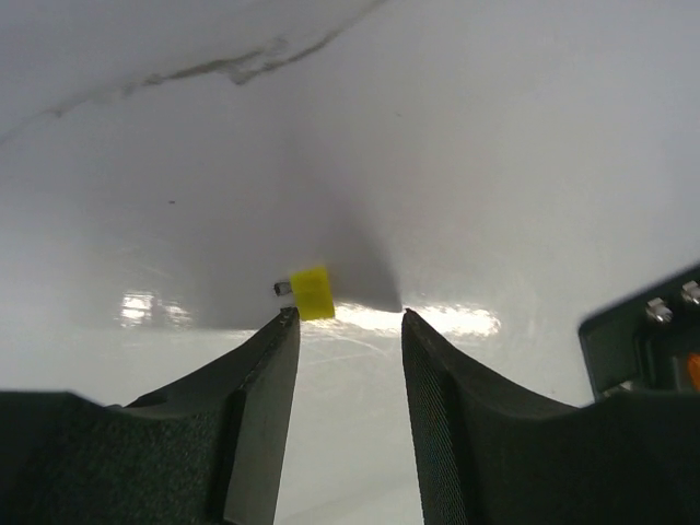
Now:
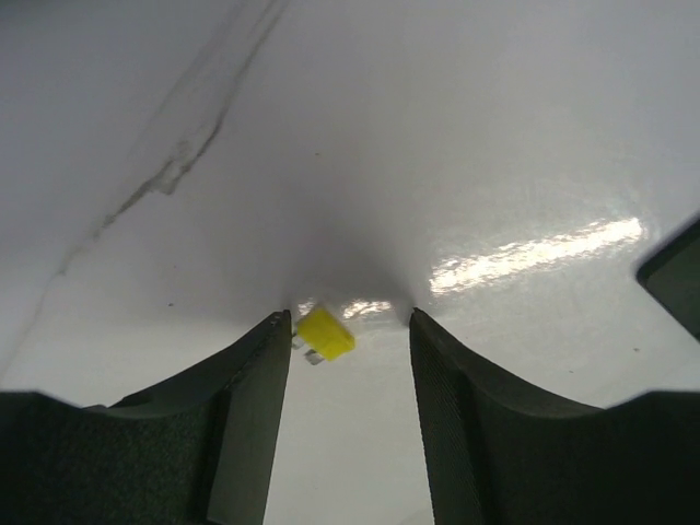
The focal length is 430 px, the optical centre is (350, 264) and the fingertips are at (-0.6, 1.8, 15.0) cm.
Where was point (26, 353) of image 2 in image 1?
out of view
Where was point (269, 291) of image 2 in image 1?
[271, 245]
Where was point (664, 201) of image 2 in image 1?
[617, 272]
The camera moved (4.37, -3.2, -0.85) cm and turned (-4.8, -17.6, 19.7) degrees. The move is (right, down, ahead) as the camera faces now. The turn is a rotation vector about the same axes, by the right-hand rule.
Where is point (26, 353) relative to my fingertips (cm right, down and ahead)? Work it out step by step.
Same point in image 1: out of view, so can't triangulate
Estimated depth ≈ 15.8 cm
Right of the camera ≈ -12.1 cm
Down from the camera ≈ 3.3 cm
Offset = (right, down, depth) - fingertips = (-12.1, 3.3, 15.8) - (-0.6, 1.8, 15.0) = (-11.5, 1.5, 0.8) cm
Between the fingers? no
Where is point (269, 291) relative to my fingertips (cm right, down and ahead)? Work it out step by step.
Same point in image 1: (271, 245)
Lens distortion: small
Corrected for the turn = (271, 245) rotated by (4.8, 17.6, -19.7) degrees = (394, 215)
Shift in x = 394 - 269 = 125 px
Pixels from centre = 394 - 350 = 44 px
Depth = (focal length × move right - pixels from centre × move ahead) / shift = (430 × 4.37 - 44 × (-0.85)) / 125 = (1879.1 - (-37.4)) / 125 = 1916.5 / 125 = 15.3 cm
Right of the camera = (x - centre x) × depth / focal length = (269 - 350) × 15.3 / 430 = -2.9 cm
Down from the camera = (y - centre y) × depth / focal length = (291 - 264) × 15.3 / 430 = 1.0 cm
Offset = (right, down, depth) - fingertips = (-2.9, 1.0, 15.3) - (-0.6, 1.8, 15.0) = (-2.3, -0.8, 0.3) cm
Between the fingers? maybe
